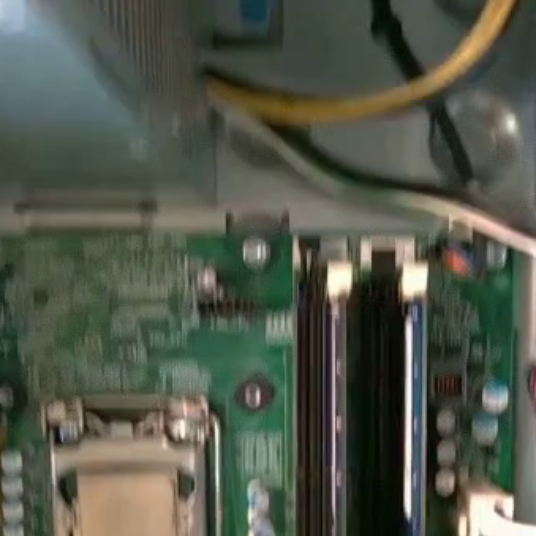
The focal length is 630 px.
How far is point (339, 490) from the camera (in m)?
0.19
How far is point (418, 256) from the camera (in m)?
0.19
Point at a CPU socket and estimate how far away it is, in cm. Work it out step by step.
Pixel: (127, 451)
Opposite edges: (52, 503), (204, 503)
Apparent size = 204 - 52 = 152 px
Actual size ~ 4.6 cm
Distance = focal length * actual size / apparent size = 630 * 4.6 / 152 = 19.1 cm
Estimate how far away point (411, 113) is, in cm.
19.9
